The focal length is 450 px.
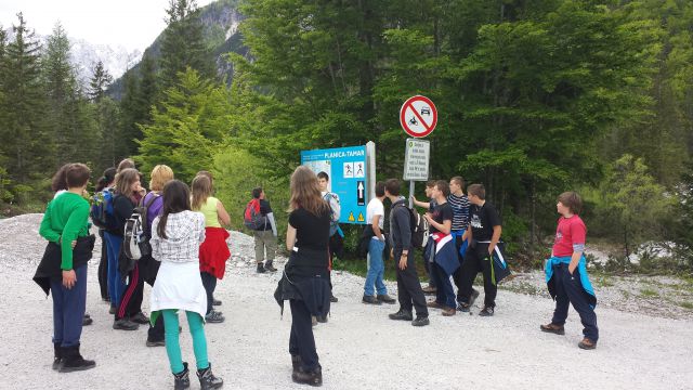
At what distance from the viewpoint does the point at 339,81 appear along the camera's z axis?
42.2 ft

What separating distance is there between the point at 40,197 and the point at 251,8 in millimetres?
29925

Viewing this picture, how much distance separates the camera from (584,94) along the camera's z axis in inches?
445

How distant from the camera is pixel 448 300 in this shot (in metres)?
6.86

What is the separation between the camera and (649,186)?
26.8 m

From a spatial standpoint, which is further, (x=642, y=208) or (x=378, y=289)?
(x=642, y=208)

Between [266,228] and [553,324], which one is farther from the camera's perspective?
[266,228]

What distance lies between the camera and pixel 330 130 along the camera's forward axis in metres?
11.7

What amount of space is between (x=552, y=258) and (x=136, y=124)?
3826 cm

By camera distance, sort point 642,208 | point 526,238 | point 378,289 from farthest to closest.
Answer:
point 642,208 → point 526,238 → point 378,289

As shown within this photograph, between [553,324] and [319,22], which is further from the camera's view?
[319,22]

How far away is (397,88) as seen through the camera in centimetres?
1085

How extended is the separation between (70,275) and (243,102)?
10.1 meters

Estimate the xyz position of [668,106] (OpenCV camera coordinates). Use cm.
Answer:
(3018, -827, 4244)

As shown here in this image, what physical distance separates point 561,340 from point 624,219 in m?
25.0

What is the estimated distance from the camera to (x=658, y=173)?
38.3 metres

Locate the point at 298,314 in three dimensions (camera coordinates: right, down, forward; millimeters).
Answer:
(-445, 1104, 4180)

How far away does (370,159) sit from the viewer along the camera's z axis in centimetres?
890

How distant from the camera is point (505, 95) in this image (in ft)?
41.6

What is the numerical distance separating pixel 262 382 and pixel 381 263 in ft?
11.2

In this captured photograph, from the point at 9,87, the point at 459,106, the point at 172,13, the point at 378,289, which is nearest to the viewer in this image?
the point at 378,289

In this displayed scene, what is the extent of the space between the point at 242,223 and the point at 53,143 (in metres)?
27.1

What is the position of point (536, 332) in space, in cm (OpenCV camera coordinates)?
(256, 185, 611)
